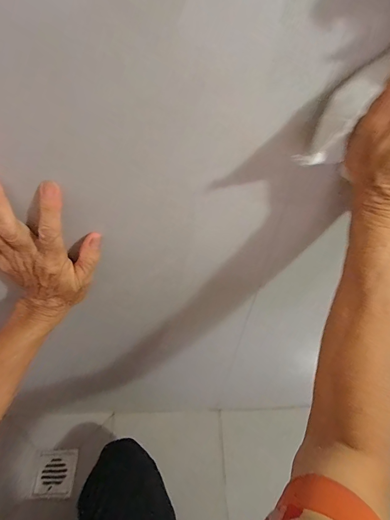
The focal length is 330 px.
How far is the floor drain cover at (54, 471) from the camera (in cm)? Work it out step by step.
Edges: (55, 449), (55, 499)
Actual span ≈ 11.3 cm
Span in pixels = 499 - 449 = 50 px
Distance = focal length × actual span / span in pixels = 330 × 11.3 / 50 = 74.6 cm
